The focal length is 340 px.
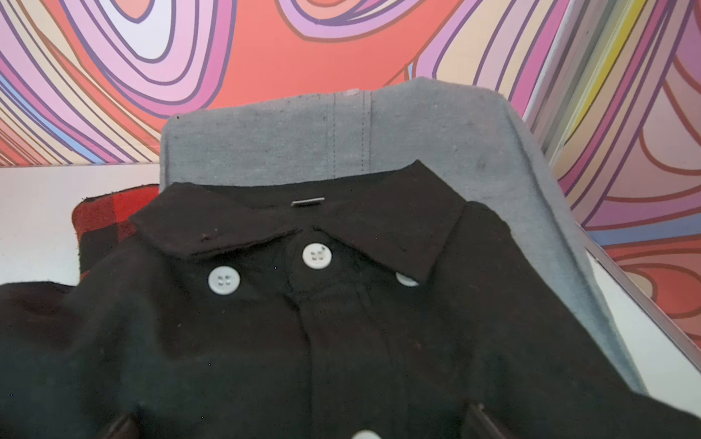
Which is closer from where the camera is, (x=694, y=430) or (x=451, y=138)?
(x=694, y=430)

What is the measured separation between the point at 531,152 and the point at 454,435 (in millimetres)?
205

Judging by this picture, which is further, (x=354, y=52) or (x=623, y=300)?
(x=354, y=52)

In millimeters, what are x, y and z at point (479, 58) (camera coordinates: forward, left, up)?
(419, -143, 169)

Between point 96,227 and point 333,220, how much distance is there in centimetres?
19.6

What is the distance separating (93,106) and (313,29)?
27.2 cm

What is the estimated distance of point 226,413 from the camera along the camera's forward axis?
91 mm

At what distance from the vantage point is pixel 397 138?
0.236 metres

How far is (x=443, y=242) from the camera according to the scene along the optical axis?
155 mm

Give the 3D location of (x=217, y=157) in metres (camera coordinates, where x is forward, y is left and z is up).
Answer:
(0.225, 0.092, 0.039)

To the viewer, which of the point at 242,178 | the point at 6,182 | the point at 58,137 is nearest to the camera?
the point at 242,178

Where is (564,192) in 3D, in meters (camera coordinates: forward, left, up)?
(0.461, -0.260, 0.029)

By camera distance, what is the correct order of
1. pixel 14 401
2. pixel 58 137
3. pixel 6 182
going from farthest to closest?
1. pixel 58 137
2. pixel 6 182
3. pixel 14 401

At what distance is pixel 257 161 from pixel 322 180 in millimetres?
46

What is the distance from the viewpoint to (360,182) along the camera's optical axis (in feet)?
0.712

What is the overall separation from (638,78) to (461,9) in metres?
0.177

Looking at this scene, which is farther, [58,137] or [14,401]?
[58,137]

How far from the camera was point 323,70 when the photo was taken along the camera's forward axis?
400 millimetres

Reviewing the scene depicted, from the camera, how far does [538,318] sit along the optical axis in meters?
0.127

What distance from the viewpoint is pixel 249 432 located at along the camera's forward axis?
3.53 inches

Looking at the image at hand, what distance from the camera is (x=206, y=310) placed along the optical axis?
0.390 feet

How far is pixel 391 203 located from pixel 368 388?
0.314ft

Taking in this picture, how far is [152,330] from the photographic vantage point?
9.9 cm
